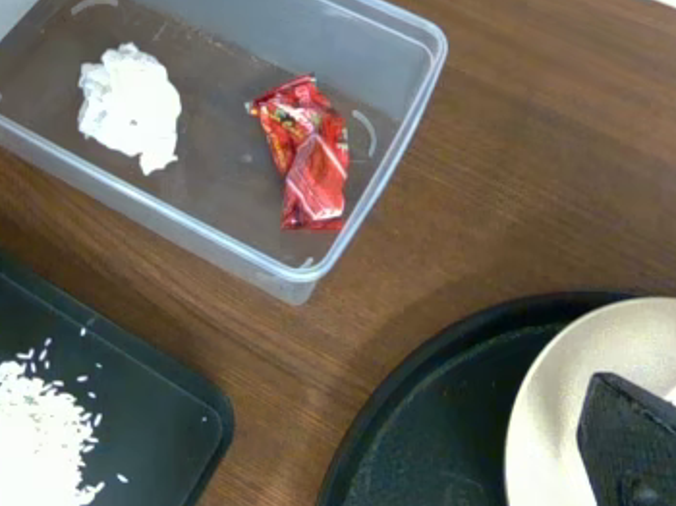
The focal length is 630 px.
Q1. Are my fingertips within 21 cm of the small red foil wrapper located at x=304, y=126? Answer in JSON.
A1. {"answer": false}

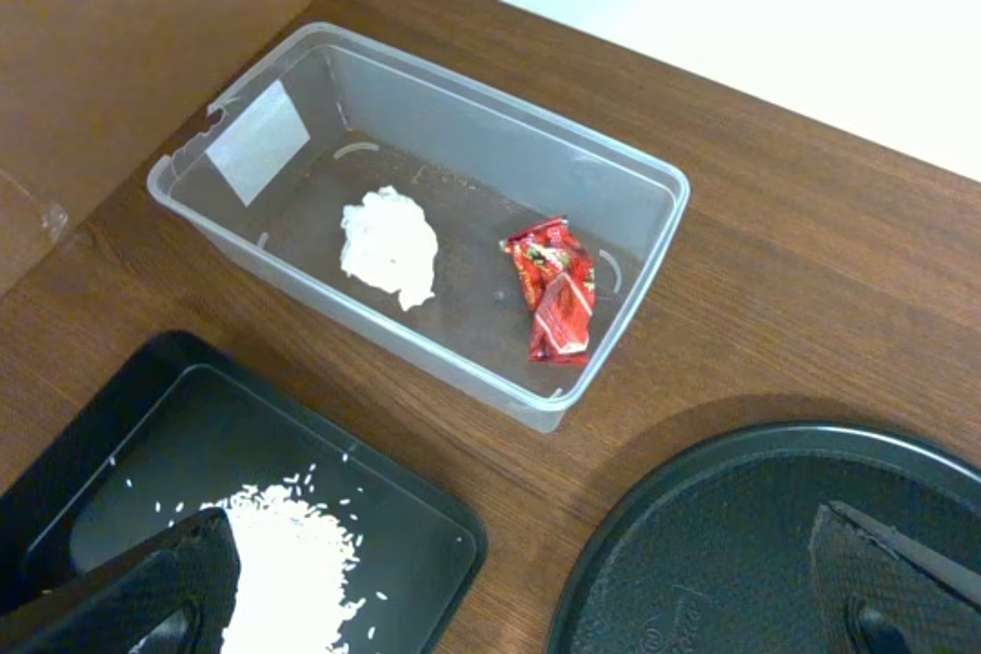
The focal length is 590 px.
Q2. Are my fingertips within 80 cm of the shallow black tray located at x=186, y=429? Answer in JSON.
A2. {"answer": true}

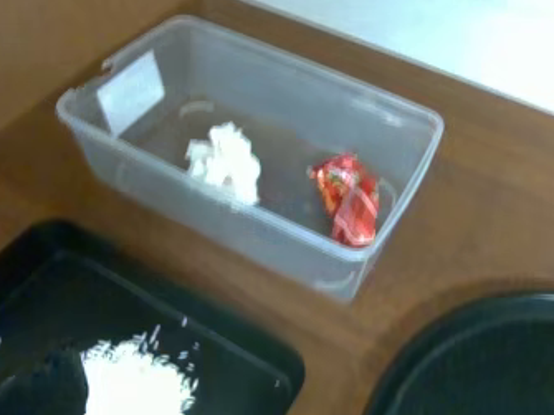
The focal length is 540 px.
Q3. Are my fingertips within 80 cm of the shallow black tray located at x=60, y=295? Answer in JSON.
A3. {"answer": true}

